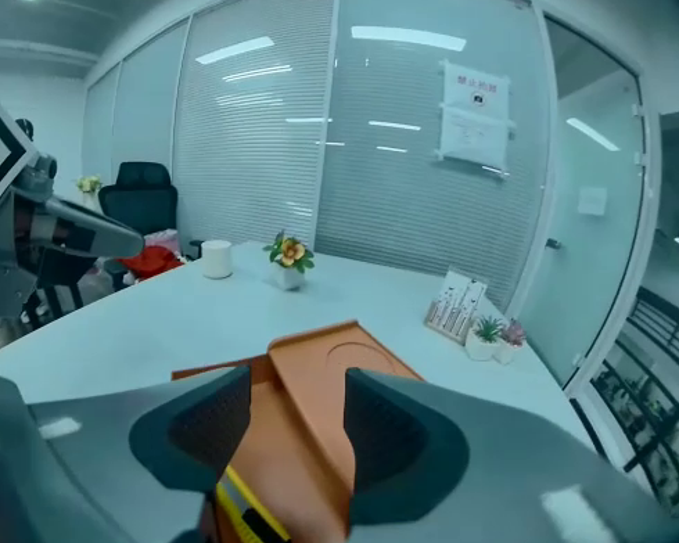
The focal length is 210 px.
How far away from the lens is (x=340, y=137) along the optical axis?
2.900 feet

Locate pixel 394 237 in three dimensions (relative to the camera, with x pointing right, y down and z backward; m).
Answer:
(0.260, -0.159, -0.991)

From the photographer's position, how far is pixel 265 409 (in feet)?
0.699

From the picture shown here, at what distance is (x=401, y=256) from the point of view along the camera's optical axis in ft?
3.330

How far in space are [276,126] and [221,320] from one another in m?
1.002

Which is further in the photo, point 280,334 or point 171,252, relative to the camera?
point 171,252

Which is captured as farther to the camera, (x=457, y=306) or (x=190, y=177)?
(x=190, y=177)

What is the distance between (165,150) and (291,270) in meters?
1.480

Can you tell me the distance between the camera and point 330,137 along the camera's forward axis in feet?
2.923

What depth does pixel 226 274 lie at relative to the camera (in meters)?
0.522

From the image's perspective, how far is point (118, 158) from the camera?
0.974 metres

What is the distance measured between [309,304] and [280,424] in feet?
0.959

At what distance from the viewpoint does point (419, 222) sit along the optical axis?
94.8cm

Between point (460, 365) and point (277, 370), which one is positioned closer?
point (277, 370)

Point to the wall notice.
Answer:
(474, 100)

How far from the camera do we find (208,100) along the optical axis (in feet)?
2.919

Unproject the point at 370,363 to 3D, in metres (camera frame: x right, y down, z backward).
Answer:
(0.039, 0.109, -0.242)

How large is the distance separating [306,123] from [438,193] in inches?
27.14
